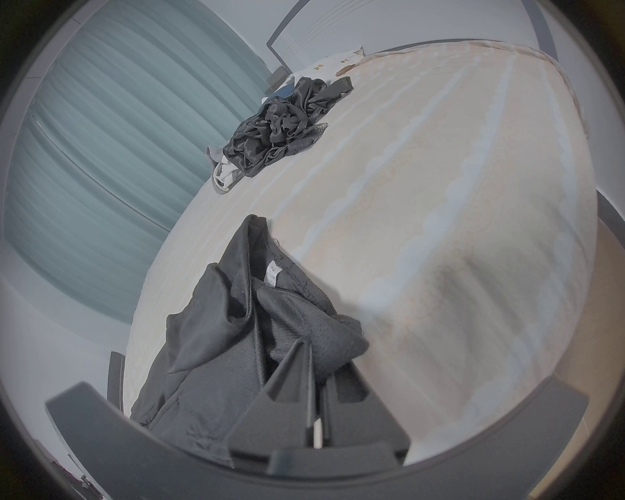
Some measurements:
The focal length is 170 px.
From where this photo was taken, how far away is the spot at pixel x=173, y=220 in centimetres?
roughly 131 centimeters
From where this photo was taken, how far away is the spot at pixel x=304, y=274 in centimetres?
roughly 12 centimeters
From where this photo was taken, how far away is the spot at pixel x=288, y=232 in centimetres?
roughly 17 centimeters
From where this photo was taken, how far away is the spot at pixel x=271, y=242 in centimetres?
roughly 16 centimeters
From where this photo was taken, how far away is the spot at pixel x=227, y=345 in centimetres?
roughly 11 centimeters
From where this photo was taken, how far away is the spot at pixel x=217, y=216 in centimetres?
roughly 35 centimeters
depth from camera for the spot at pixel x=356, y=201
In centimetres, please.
roughly 13 centimeters
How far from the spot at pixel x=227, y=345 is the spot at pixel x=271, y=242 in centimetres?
roughly 10 centimeters
